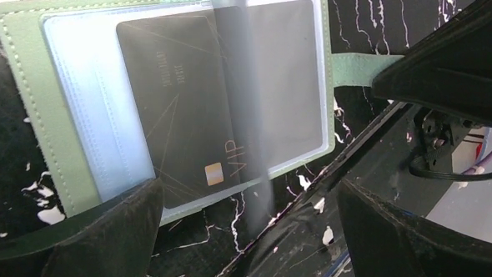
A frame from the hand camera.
Where is the card holder at (81,87) left-right relative to the gripper fingers, and how far?
(A) 0.07 m right (B) 0.07 m left
Answer: (B)
How far ahead of the fingertips is the card holder at (81,87), measured along the gripper's pointing direction? No need to be exact.
Answer: 0.02 m
